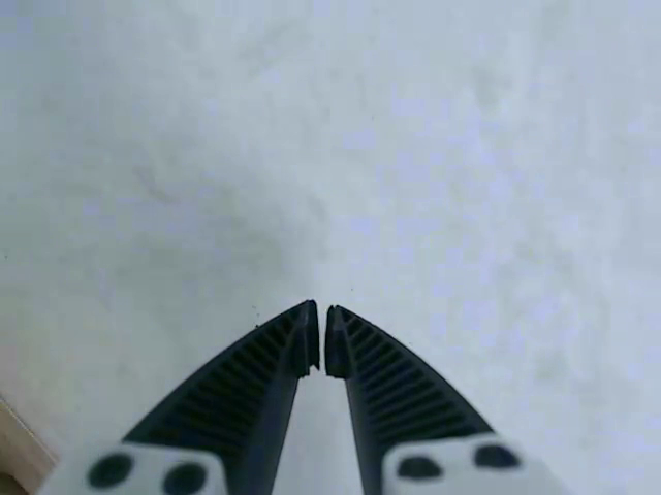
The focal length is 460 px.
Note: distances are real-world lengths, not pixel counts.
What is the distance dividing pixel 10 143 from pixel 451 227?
13.3cm

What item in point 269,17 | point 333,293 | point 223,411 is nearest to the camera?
point 223,411

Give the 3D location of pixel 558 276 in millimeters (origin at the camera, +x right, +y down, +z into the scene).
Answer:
(63, 9, 137)

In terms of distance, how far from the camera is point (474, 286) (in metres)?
0.140

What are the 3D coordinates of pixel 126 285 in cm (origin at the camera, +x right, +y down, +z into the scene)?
(-7.0, 1.2, 15.2)

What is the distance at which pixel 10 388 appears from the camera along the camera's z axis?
17.0 centimetres

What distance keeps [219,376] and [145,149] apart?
75 millimetres

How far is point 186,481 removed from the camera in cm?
7.3

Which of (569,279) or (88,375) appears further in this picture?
(88,375)

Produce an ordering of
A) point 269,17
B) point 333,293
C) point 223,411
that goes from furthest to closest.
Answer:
point 333,293 → point 269,17 → point 223,411

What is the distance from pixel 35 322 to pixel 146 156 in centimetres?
7.4

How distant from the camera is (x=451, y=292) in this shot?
0.142 metres

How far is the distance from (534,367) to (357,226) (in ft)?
0.237

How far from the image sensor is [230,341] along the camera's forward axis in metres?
0.156

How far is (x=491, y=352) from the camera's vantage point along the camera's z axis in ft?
0.483

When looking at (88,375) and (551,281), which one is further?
(88,375)

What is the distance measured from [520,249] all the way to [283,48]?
8.6 cm

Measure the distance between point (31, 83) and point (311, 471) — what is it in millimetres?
155

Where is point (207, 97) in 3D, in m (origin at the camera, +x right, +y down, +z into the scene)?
(-0.037, -0.042, 0.129)

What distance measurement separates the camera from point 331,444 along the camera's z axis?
16.6 centimetres

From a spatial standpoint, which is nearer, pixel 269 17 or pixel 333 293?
pixel 269 17

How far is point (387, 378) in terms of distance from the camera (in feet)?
0.323

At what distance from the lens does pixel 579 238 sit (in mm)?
132
